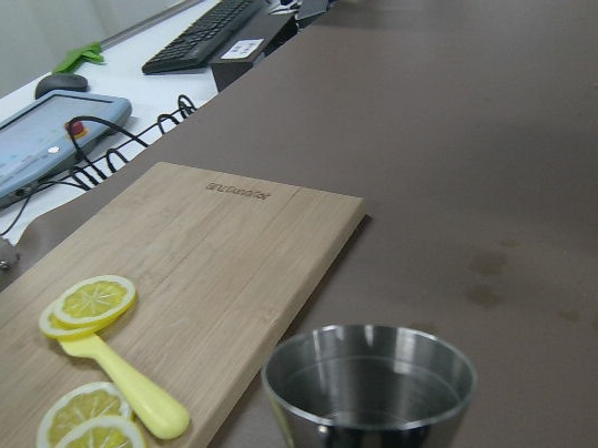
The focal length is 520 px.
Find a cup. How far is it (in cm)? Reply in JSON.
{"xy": [370, 399], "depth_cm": 14.3}
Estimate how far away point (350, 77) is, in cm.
66.4
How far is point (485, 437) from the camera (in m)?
0.288
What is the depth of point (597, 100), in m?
0.530
